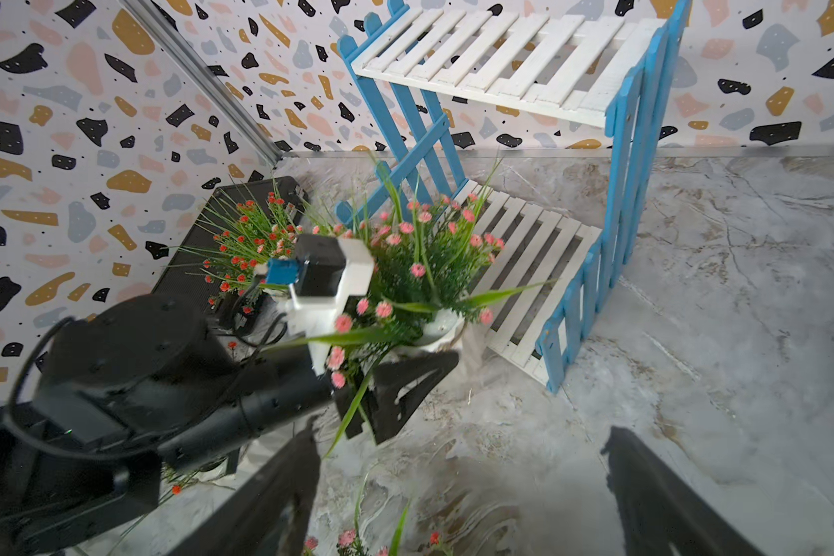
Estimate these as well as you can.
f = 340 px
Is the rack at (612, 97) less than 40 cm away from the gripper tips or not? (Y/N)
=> Y.
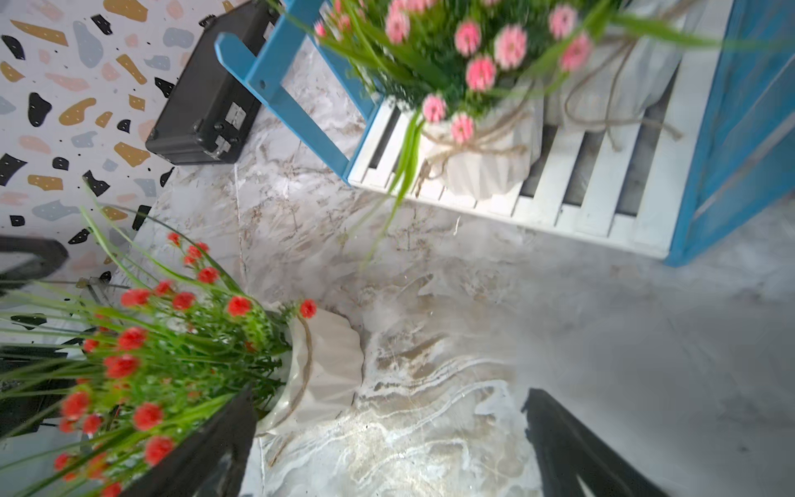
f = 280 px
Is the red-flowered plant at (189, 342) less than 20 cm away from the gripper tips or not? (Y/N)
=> Y.
